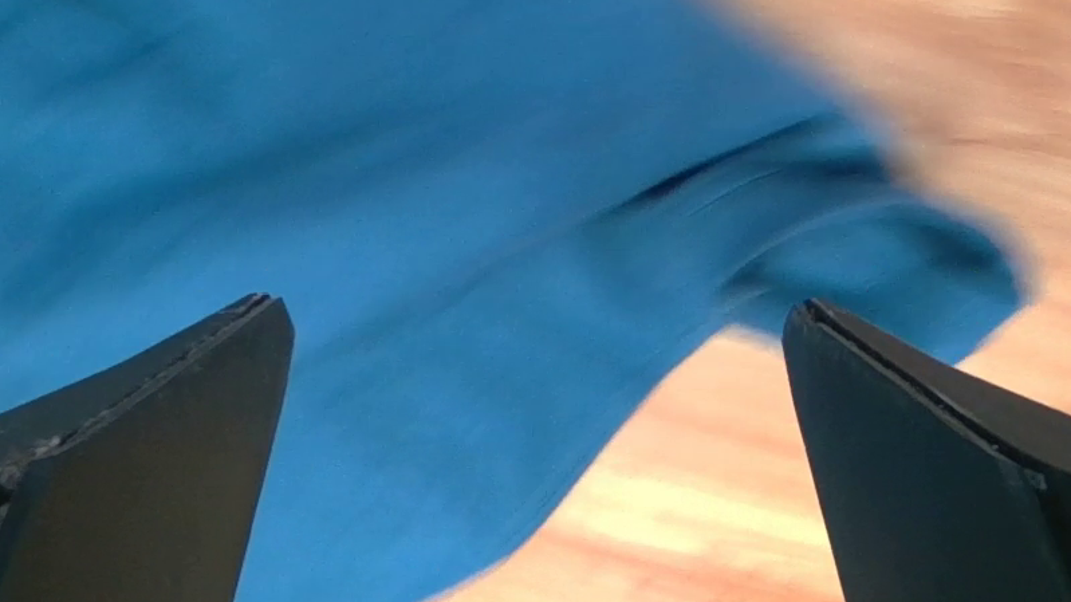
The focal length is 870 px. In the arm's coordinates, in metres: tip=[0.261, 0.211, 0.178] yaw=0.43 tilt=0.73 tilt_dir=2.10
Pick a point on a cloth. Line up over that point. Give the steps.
Cloth: pixel (150, 61)
Going straight down, the gripper lands at: (582, 194)
Error right in the image ≈ -0.159 m
Error up in the image ≈ 0.049 m
Image right, in the arm's axes = (cos(yaw), sin(yaw)) = (cos(0.43), sin(0.43)) = (0.909, 0.417)
Image up, in the arm's axes = (-sin(yaw), cos(yaw)) = (-0.417, 0.909)
Move = error right × image right + error up × image up = -0.159 × (0.909, 0.417) + 0.049 × (-0.417, 0.909) = (-0.165, -0.022) m
Target = tip + move = (0.261, 0.211) + (-0.165, -0.022) = (0.096, 0.189) m
Length of the move = √((-0.165)² + (-0.022)²) = 0.166 m
Already lined up (within 0.02 m)? 0.166 ≥ 0.02, so no
